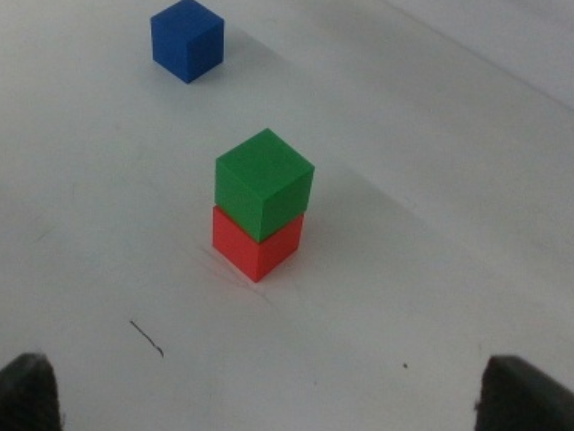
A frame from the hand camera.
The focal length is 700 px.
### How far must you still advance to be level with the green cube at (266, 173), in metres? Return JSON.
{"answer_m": 0.357}

